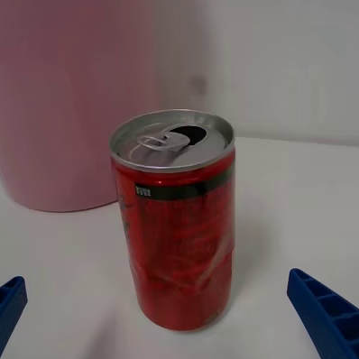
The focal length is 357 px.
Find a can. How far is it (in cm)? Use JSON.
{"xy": [174, 225], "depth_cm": 14.2}
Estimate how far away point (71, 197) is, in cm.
27.4
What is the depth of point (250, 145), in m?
0.343
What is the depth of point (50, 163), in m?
0.258
